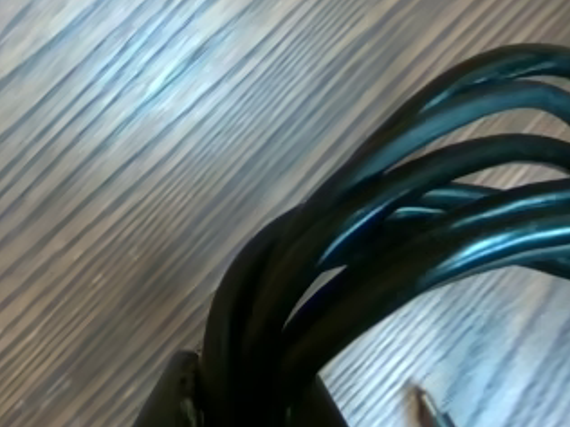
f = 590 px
I'd like to know the distance between point 105,161 and point 329,265. (Unit: cm) Format: JSON Answer: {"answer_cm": 10.8}
Now determine: point 136,168 or point 329,265, which is farther from the camera? Format: JSON Answer: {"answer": "point 136,168"}
Please tell me the depth of point 105,161 as seen from the camera. (Unit: cm) Format: JSON Answer: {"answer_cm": 16.7}
